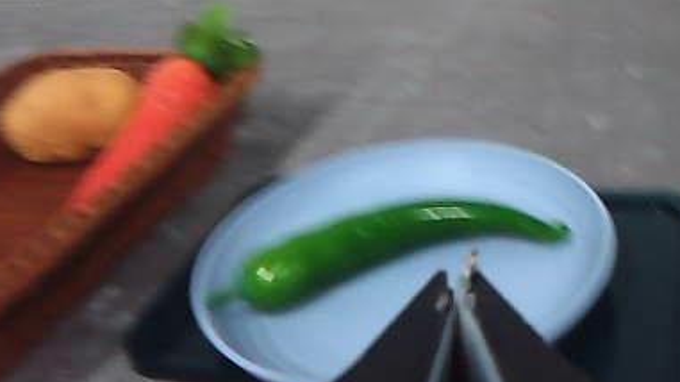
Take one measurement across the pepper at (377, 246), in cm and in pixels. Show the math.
Actual size ≈ 14.4 cm
Opposite edges: (236, 281), (522, 211)
Size in the image = √((522 - 236)² + (281 - 211)²) = 294 px
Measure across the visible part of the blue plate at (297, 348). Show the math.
Actual size ≈ 19.9 cm
Opposite edges: (191, 302), (606, 211)
Size in the image = √((606 - 191)² + (302 - 211)²) = 425 px
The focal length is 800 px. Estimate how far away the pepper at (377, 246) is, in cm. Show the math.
Distance = focal length · actual size / size in the image = 800 · 14.4 / 294 = 39.2 cm
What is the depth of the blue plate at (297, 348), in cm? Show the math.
Distance = focal length · actual size / size in the image = 800 · 19.9 / 425 = 37.5 cm
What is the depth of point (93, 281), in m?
0.422
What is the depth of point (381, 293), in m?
0.392
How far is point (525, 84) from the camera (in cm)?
59.2
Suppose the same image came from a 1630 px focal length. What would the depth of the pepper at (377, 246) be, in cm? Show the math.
Distance = focal length · actual size / size in the image = 1630 · 14.4 / 294 = 79.8 cm
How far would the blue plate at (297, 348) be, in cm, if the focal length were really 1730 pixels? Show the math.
Distance = focal length · actual size / size in the image = 1730 · 19.9 / 425 = 81.0 cm
